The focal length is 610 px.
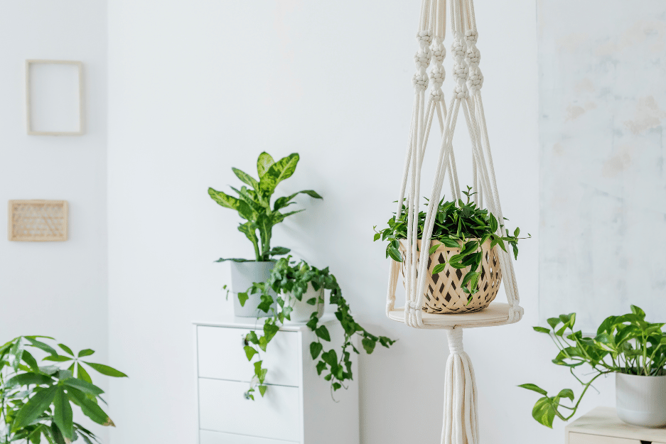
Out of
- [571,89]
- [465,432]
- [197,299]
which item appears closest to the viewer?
[465,432]

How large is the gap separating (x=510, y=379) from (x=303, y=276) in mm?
733

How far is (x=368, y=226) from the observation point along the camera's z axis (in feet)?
7.01

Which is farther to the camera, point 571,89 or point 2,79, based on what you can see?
point 2,79

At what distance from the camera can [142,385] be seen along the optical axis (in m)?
2.61

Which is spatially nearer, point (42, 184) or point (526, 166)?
point (526, 166)

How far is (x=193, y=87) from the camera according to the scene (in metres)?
2.50

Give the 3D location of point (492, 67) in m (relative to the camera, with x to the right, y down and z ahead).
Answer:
(0.51, -0.49, 1.94)

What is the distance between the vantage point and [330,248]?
86.7 inches

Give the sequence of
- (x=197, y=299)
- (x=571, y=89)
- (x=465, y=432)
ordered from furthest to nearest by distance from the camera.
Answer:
(x=197, y=299) > (x=571, y=89) > (x=465, y=432)

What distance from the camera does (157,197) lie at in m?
2.58

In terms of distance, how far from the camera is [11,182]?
2.53 meters

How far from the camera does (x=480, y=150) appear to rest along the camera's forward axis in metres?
1.13

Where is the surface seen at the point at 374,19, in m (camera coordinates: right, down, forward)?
(0.15, -0.71, 2.14)

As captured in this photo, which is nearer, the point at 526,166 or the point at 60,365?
the point at 526,166

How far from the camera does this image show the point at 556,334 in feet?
5.08

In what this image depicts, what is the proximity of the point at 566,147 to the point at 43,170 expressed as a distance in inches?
81.1

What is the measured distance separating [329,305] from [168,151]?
0.97 meters

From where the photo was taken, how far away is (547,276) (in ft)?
6.01

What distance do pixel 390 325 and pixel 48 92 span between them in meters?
1.72

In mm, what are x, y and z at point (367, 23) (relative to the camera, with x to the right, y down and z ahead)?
(121, -704, 2147)

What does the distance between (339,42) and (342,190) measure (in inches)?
21.1

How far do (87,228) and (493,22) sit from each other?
1.85 metres
